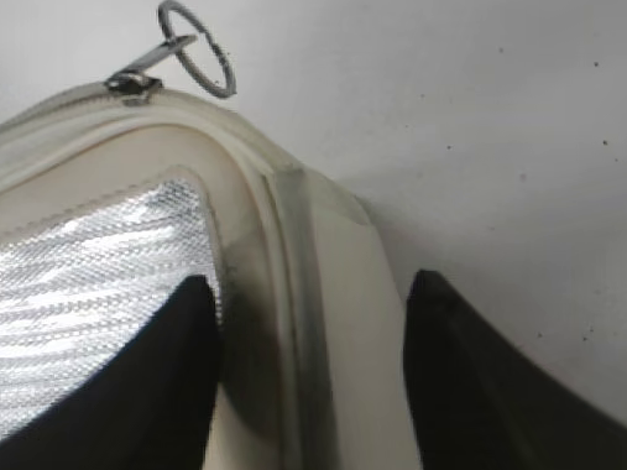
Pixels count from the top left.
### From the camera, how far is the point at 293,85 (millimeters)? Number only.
233

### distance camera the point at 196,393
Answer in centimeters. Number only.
10.0

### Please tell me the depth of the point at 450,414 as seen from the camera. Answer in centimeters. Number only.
9.1

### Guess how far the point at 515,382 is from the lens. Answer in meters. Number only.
0.082

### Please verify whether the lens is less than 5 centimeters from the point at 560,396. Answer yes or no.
No

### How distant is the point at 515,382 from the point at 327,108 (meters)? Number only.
0.162

